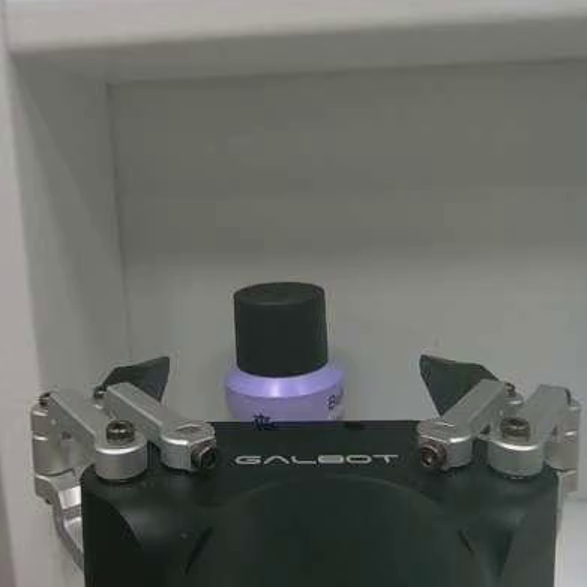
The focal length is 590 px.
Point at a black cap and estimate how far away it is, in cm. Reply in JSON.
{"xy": [279, 316], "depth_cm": 20.8}
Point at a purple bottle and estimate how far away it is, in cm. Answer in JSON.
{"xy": [282, 380], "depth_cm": 21.0}
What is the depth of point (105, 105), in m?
0.265
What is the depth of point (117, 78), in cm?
25.2
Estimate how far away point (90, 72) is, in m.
0.231
